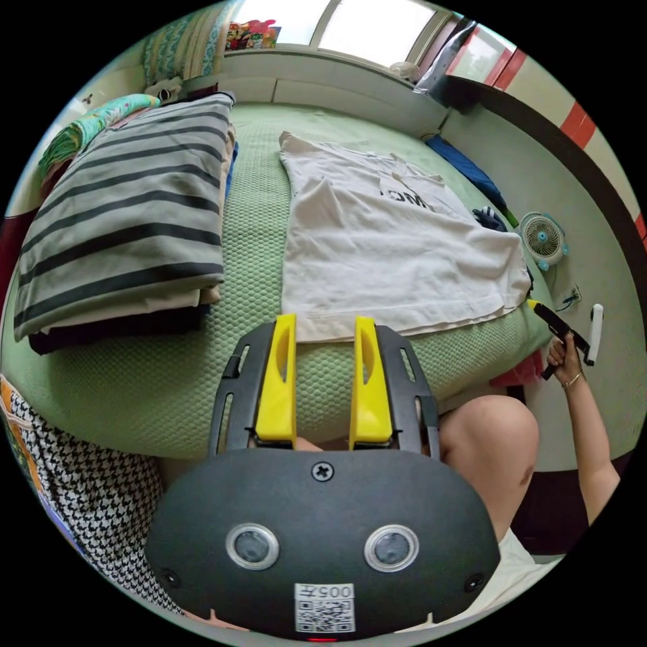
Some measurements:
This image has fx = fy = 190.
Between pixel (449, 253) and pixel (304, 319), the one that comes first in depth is pixel (304, 319).
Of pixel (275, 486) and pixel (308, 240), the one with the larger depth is pixel (308, 240).
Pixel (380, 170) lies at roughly 15 inches from the camera.
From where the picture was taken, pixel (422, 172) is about 18 inches away.
